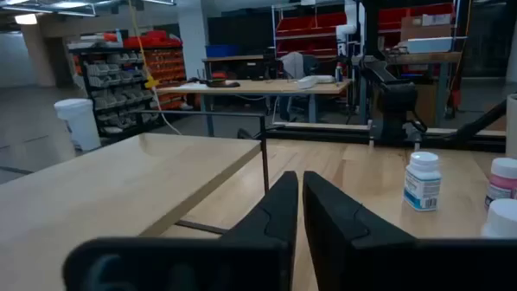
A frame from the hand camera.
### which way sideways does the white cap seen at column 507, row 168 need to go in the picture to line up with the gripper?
Left

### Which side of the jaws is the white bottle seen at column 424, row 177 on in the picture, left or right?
Right

